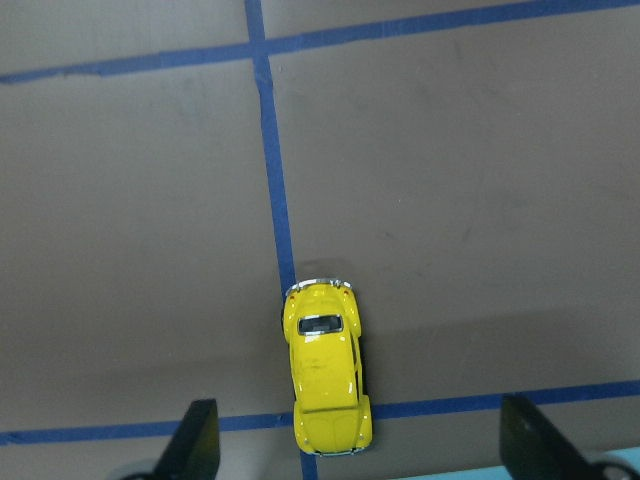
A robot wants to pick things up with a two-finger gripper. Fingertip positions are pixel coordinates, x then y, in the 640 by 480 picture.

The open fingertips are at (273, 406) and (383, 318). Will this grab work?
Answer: Yes

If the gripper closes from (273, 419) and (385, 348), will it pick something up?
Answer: Yes

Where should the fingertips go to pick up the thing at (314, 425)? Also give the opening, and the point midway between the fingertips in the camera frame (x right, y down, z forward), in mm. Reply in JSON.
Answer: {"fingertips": [[278, 367], [378, 357]], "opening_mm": 62, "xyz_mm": [1, 78, 286]}

